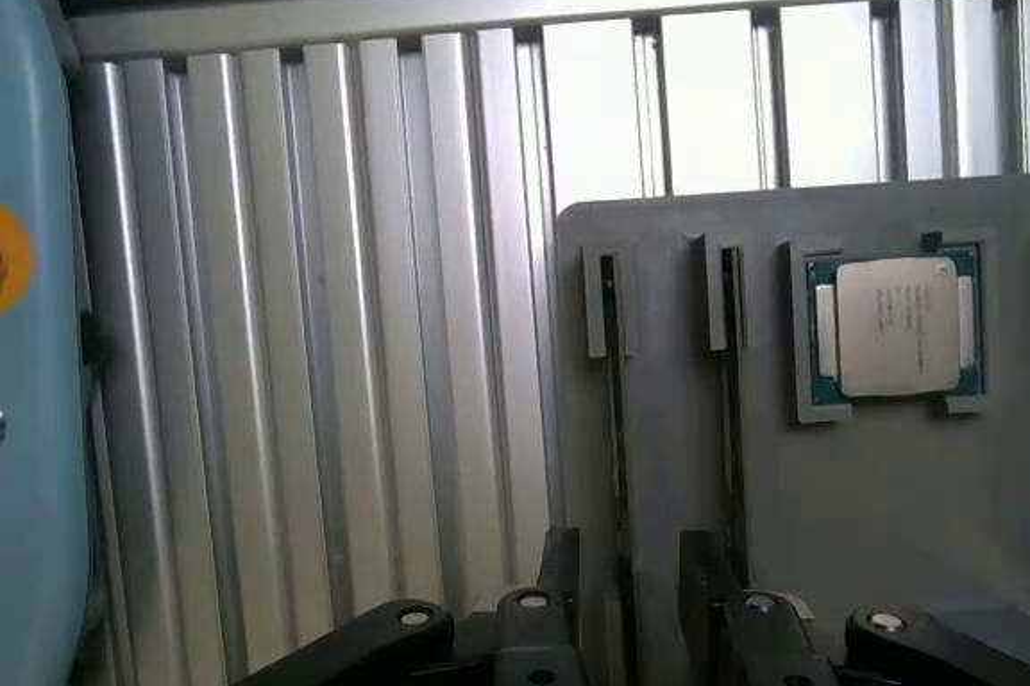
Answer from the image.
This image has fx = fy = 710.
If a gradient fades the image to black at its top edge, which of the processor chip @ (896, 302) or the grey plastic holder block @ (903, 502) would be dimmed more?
the processor chip
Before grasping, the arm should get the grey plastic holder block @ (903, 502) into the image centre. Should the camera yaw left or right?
right
